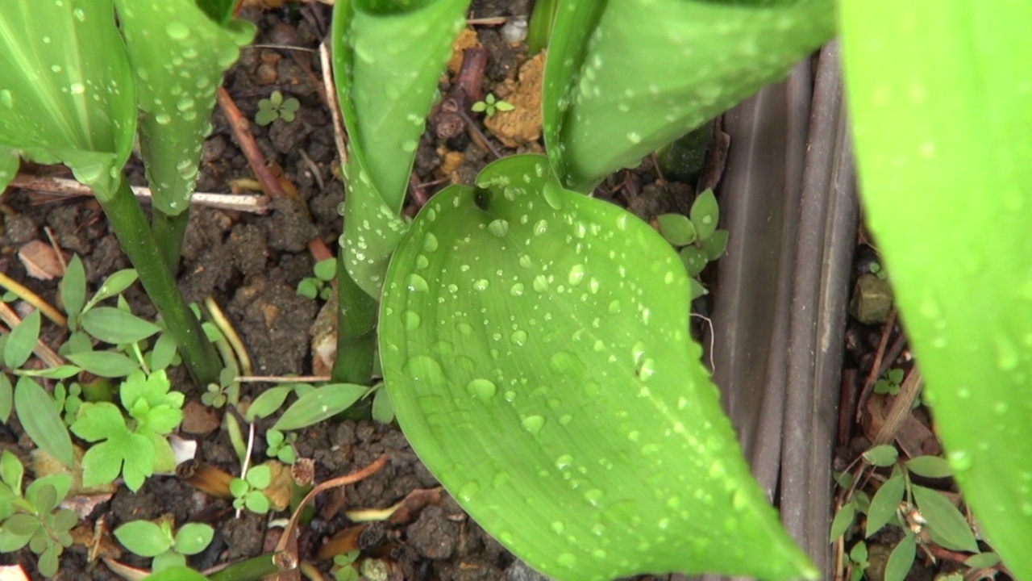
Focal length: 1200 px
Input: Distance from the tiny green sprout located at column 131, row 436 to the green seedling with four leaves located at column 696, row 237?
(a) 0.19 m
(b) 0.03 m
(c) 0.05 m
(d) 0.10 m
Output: (a) 0.19 m
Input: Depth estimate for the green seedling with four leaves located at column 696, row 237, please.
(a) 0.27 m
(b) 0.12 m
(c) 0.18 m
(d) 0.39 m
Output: (d) 0.39 m
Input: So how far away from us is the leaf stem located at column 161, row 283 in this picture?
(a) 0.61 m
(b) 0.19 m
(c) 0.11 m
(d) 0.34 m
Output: (d) 0.34 m
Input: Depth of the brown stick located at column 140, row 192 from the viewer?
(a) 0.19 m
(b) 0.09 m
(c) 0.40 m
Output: (c) 0.40 m
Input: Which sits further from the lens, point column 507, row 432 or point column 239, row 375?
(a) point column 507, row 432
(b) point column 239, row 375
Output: (b) point column 239, row 375
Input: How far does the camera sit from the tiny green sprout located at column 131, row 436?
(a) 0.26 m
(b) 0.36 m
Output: (b) 0.36 m
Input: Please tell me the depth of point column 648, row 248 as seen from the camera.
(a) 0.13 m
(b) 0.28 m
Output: (b) 0.28 m
